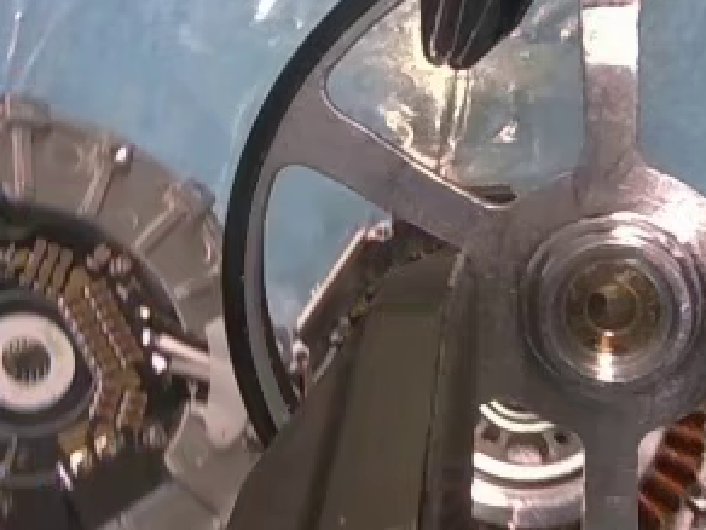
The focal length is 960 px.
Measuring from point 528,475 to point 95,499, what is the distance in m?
0.075

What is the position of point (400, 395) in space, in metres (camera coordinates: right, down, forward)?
(0.004, 0.009, 0.070)

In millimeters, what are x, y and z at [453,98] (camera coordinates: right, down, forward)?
(29, -48, 275)

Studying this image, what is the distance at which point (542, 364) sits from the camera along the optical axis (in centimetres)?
9.8

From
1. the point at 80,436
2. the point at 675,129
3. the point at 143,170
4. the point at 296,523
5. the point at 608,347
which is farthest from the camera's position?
the point at 675,129

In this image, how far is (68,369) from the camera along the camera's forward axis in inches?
6.63

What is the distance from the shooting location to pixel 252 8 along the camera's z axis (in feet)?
0.970

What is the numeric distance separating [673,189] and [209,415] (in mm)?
104

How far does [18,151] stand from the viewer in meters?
0.173

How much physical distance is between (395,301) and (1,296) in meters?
0.104

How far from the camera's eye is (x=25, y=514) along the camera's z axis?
0.510ft

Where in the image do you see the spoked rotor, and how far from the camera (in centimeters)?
[612,303], 9.5 centimeters

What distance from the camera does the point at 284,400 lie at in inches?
4.60

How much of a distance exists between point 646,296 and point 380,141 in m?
0.032

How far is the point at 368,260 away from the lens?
19.5 cm

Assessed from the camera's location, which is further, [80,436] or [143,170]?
[143,170]

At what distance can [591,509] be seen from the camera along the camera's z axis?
10.1 centimetres

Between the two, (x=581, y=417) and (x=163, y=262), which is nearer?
(x=581, y=417)
